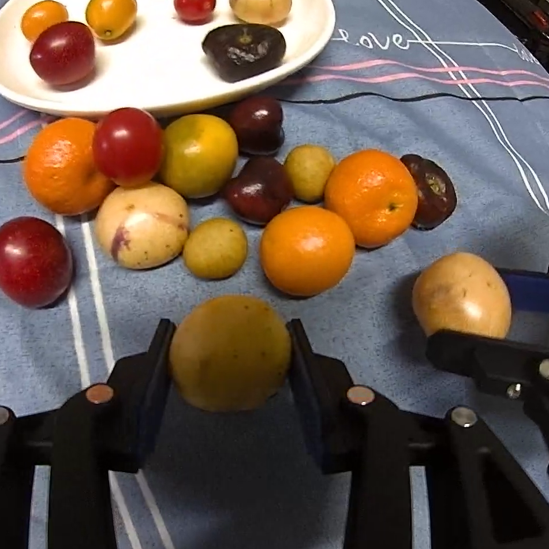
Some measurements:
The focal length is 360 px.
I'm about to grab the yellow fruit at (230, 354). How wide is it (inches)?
That'd be about 1.4 inches.
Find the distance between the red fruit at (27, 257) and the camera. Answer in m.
Its depth is about 0.124 metres.
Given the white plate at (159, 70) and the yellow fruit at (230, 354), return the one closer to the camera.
That would be the yellow fruit.
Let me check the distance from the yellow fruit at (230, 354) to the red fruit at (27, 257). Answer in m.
0.089 metres
